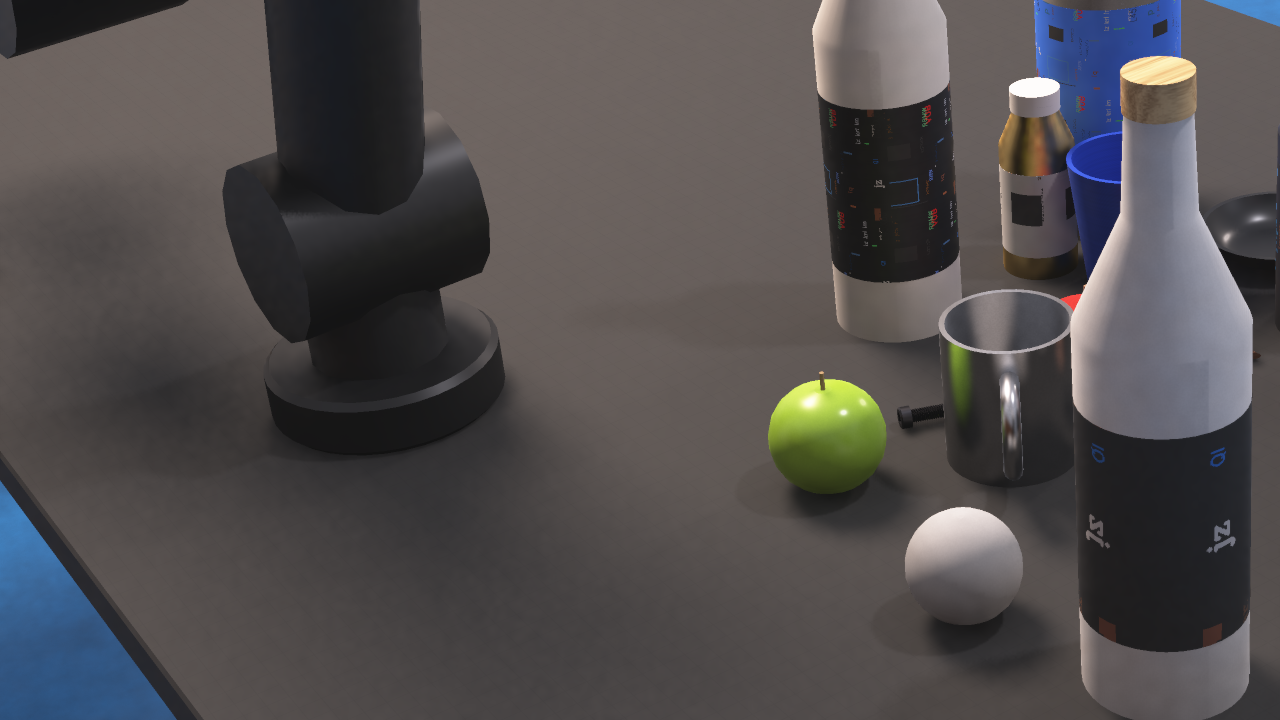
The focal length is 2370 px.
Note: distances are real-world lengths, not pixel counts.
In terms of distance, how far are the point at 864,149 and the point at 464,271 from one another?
240 millimetres

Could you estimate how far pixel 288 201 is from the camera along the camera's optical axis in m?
1.293

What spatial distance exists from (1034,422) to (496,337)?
0.337 metres

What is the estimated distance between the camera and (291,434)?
1.374 meters

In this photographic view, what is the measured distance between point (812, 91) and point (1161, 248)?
0.800 meters

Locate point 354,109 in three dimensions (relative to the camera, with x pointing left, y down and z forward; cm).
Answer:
(15.2, -13.3, 126.0)

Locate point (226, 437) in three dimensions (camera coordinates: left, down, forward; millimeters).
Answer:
(244, 46, 1397)

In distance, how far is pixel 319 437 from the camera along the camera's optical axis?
1358mm

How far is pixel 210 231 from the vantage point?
5.436ft

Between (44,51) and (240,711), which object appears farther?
(44,51)

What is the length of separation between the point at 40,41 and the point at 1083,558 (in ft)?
2.360

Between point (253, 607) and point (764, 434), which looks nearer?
point (253, 607)

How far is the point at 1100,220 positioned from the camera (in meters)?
1.386

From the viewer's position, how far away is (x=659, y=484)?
1.295m

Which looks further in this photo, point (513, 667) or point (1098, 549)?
point (513, 667)

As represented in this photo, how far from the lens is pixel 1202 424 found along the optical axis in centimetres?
99.1

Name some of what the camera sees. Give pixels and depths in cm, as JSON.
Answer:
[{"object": "mug", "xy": [1008, 390], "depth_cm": 120.1}, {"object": "ball", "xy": [963, 566], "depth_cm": 111.5}]

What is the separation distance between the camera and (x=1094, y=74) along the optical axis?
1430 mm
